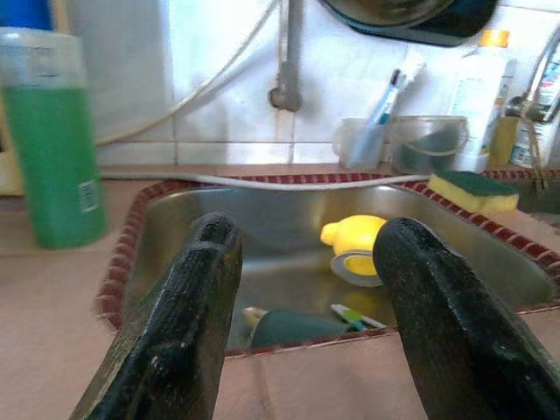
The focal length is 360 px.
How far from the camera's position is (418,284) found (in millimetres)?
79

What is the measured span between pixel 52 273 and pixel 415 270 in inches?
11.15

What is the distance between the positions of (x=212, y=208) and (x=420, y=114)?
0.407m

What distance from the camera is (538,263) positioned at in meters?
0.353

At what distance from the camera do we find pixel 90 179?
0.302 metres

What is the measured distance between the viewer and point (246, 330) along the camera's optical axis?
0.441m

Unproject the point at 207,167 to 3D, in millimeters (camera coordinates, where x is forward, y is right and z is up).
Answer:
(552, -117, 63)

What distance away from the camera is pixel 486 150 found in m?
0.588

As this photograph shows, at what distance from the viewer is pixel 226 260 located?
0.263 ft

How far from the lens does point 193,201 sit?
19.15 inches

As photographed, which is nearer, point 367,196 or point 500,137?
point 367,196

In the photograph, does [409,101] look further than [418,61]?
Yes

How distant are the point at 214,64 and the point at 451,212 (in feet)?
1.282

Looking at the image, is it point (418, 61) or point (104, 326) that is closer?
point (104, 326)

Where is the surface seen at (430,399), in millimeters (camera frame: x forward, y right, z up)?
(74, 31, -40)

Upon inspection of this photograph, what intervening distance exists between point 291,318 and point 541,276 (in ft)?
0.818

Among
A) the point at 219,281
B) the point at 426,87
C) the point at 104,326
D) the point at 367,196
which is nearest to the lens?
the point at 219,281

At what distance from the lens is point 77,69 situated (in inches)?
10.93

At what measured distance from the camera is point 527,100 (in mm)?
649

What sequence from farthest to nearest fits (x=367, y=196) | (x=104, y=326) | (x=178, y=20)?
(x=367, y=196), (x=178, y=20), (x=104, y=326)

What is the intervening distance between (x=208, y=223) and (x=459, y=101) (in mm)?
599

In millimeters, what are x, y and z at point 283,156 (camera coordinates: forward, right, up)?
(596, 2, 87)

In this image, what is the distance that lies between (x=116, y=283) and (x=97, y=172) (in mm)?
106
